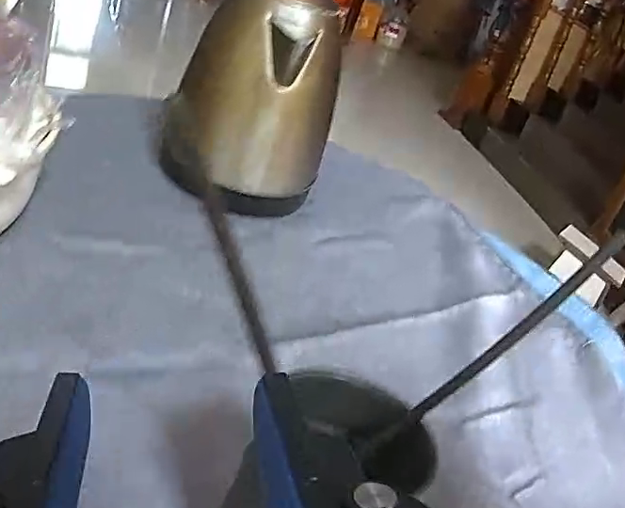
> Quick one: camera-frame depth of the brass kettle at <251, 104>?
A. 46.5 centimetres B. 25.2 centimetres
A
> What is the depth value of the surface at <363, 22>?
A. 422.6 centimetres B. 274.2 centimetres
A
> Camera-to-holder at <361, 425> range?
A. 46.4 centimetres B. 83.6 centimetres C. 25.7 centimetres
C
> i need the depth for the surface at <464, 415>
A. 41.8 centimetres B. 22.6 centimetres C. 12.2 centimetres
A
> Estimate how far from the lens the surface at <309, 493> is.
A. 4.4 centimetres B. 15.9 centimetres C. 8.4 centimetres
C
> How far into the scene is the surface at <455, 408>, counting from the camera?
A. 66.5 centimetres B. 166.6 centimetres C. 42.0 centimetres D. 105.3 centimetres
C
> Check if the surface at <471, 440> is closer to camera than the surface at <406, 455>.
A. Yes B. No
B
